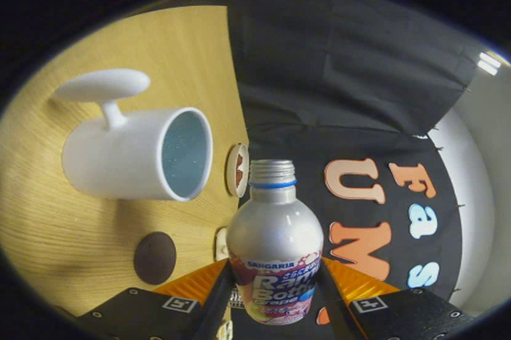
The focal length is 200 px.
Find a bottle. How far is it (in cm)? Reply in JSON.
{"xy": [275, 231], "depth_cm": 10.5}
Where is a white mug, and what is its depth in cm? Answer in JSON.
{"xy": [135, 157], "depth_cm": 6.4}
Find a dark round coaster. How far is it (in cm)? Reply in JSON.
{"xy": [155, 252], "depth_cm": 21.7}
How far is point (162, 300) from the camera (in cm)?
7.2
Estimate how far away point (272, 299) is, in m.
0.115
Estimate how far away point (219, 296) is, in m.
0.097
